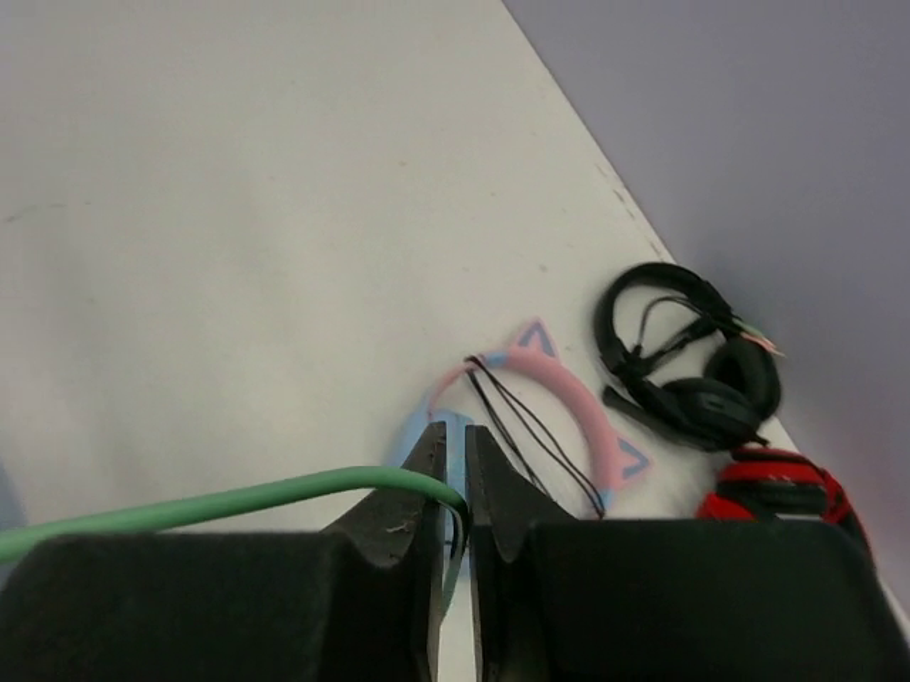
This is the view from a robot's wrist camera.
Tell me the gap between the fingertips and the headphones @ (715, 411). The headphones @ (715, 411) is 40.8cm away.
